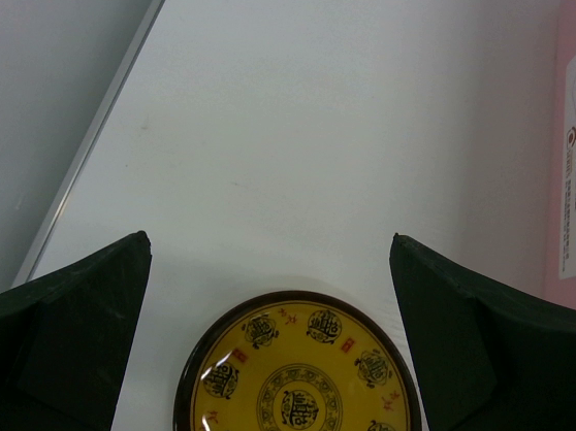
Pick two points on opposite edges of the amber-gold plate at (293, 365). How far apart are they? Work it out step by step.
Actual size: about 14.1 cm
Edges: (186, 365), (405, 365)
Size in pixels = 405 - 186 = 219 px
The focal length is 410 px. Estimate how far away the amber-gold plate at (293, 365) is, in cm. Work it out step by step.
Distance from the camera = focal length * actual size / size in pixels = 410 * 14.1 / 219 = 26.4 cm
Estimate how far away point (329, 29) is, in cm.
34.3
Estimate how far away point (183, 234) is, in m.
0.301
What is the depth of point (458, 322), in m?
0.092
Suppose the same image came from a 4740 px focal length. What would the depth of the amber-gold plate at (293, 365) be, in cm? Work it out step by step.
Distance from the camera = focal length * actual size / size in pixels = 4740 * 14.1 / 219 = 305.2 cm
